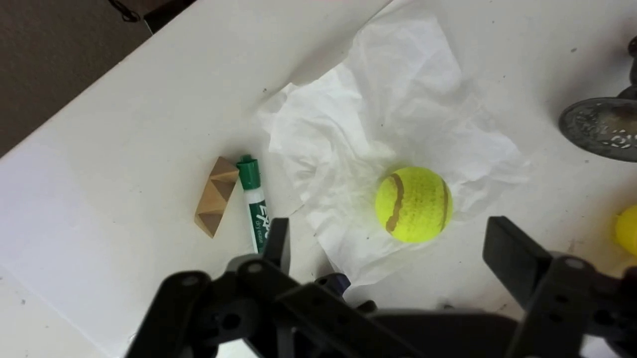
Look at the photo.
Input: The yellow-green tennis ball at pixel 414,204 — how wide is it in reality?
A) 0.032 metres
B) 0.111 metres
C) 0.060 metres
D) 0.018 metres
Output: C
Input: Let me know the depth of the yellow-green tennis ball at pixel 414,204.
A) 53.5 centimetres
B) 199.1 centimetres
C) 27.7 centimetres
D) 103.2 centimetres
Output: C
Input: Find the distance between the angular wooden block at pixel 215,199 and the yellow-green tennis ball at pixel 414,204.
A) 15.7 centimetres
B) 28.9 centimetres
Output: A
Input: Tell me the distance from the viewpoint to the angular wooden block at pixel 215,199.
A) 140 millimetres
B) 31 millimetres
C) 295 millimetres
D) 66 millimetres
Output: C
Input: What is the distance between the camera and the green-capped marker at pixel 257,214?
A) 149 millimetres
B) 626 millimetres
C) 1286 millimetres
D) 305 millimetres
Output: D
